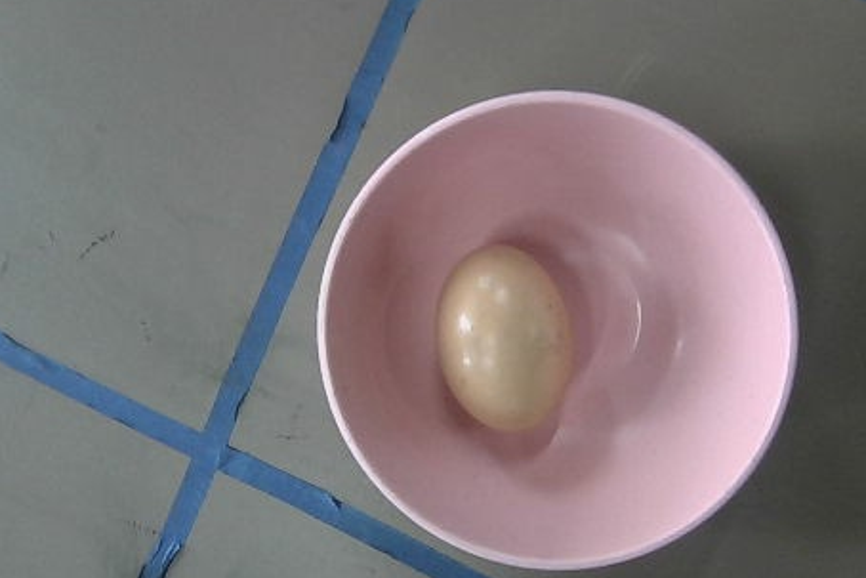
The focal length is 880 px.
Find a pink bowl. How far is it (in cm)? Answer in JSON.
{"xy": [657, 245], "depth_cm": 28.3}
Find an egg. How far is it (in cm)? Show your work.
Pixel: (504, 344)
Endpoints: (492, 245), (515, 430)
Size in pixels = sqrt((515 - 492)^2 + (430 - 245)^2) = 186 px
True size: about 5.9 cm
Distance = focal length * true size / size in pixels = 880 * 5.9 / 186 = 27.9 cm
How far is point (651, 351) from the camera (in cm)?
29.1
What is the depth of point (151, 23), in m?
0.314
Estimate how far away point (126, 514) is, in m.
0.329
